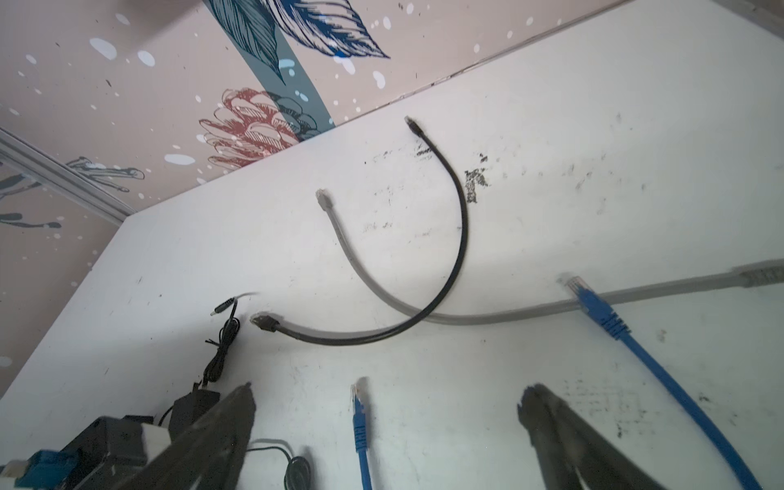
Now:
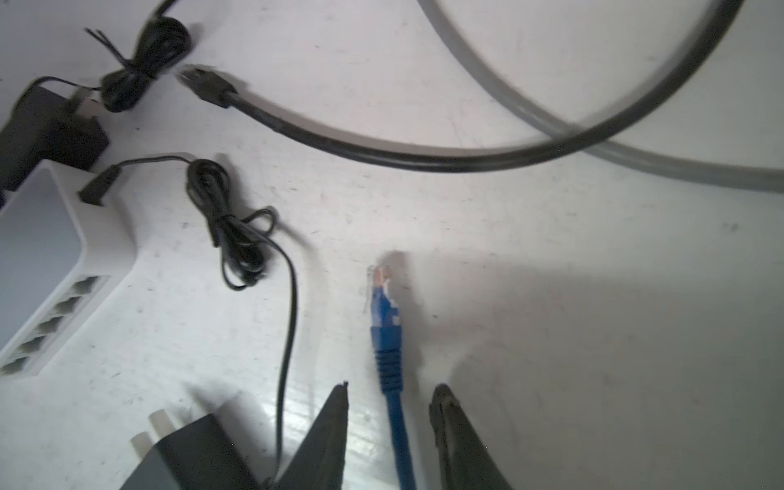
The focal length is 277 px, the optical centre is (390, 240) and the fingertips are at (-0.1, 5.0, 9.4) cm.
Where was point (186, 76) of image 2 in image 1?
[256, 320]
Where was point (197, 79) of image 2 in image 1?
[261, 321]
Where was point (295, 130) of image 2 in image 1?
[305, 337]
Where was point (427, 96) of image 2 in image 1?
[363, 308]
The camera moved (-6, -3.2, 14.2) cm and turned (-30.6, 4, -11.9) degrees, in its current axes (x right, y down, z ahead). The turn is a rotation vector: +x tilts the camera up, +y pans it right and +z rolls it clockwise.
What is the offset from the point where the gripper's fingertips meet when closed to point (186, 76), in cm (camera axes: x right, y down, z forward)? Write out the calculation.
In image 1: (256, 320)
Lens distortion: small, but non-square pixels can throw off triangulation
Depth by eye ≈ 14.9 cm
Right of the camera ≈ -11.0 cm
Down from the camera ≈ -8.3 cm
Offset = (right, down, depth) - fingertips = (-11.0, -8.3, 14.9) - (-0.1, 5.0, 9.4) = (-10.9, -13.3, 5.5) cm
Between the fingers? no
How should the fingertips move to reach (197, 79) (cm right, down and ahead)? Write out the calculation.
In image 1: (261, 321)
Lens distortion: small, but non-square pixels can throw off triangulation
Depth by eye ≈ 14.5 cm
Right of the camera ≈ -10.2 cm
Down from the camera ≈ -8.0 cm
Offset = (right, down, depth) - fingertips = (-10.2, -8.0, 14.5) - (-0.1, 5.0, 9.4) = (-10.1, -13.0, 5.1) cm
Between the fingers? no
